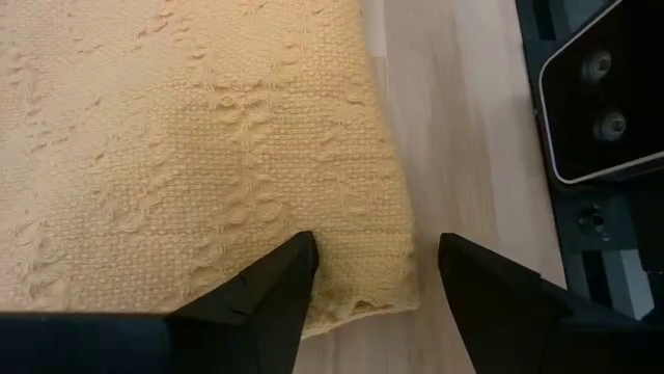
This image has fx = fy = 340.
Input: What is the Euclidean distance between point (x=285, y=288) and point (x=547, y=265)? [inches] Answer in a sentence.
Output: It comes to 3.4 inches.
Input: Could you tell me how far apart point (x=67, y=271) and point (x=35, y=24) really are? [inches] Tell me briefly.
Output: Best guess: 3.9 inches.
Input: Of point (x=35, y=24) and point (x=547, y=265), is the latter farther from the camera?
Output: No
